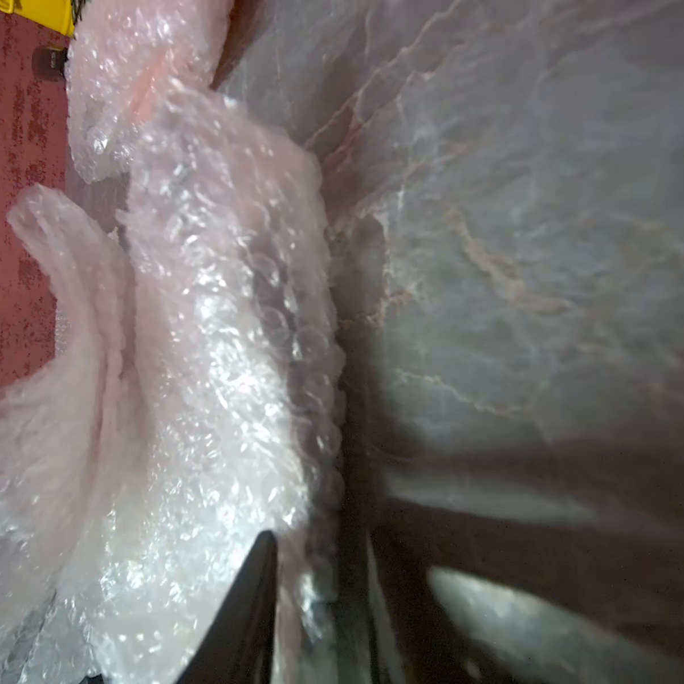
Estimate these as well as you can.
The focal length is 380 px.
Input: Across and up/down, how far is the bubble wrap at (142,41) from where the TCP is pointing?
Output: Left by 2.6 inches, up by 4.5 inches
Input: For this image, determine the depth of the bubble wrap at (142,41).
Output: 5.5 inches
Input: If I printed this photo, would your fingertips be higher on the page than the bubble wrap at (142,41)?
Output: No
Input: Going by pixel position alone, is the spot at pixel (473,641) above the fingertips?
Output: No
